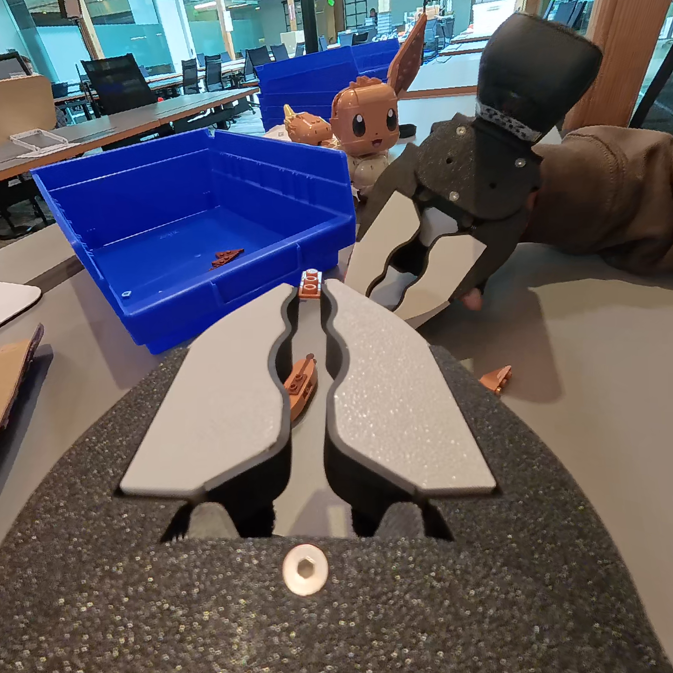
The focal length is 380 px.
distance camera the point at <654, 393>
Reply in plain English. That's 22.3 cm.
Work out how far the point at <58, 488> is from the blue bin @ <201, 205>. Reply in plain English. Around 51.0 cm.
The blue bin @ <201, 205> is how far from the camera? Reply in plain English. Estimated at 50.3 cm.
